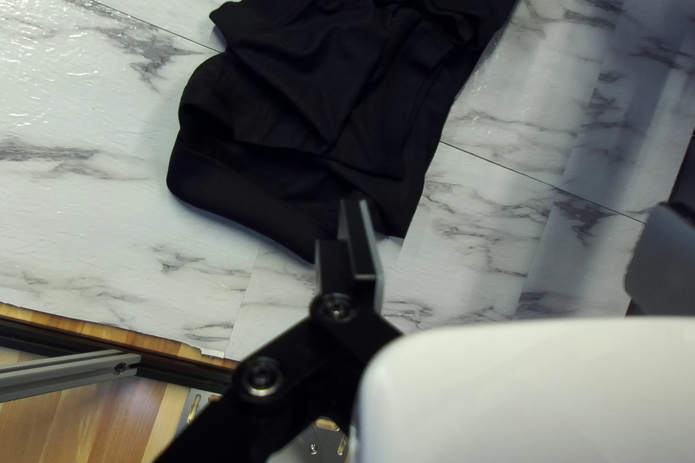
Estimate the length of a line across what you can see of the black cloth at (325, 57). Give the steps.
True size ≈ 24.1 cm
Edge pixels: (220, 6), (445, 117)
Size in pixels = √((445 - 220)² + (117 - 6)²) = 251 px
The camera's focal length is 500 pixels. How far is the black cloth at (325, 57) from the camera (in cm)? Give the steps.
Distance from the camera = focal length × true size / size in pixels = 500 × 24.1 / 251 = 48.0 cm
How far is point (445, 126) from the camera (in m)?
0.524
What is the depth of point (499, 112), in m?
0.537
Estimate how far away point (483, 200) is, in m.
0.545
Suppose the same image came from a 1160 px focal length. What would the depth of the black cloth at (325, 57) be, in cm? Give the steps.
Distance from the camera = focal length × true size / size in pixels = 1160 × 24.1 / 251 = 111.4 cm
